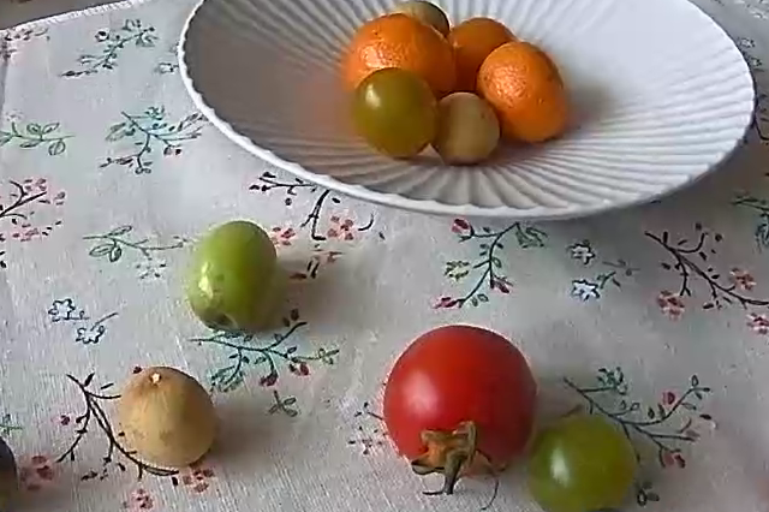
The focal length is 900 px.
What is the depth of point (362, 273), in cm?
28.3
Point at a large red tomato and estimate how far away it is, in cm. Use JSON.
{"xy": [460, 394], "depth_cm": 21.1}
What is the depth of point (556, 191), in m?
0.258
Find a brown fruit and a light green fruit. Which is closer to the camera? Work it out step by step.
Brown fruit: at (168, 417), depth: about 22.3 cm
Light green fruit: at (233, 274), depth: about 25.8 cm
Comparison: 22.3 < 25.8
Answer: brown fruit
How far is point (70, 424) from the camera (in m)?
0.246
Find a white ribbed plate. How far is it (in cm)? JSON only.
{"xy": [675, 131], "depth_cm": 28.3}
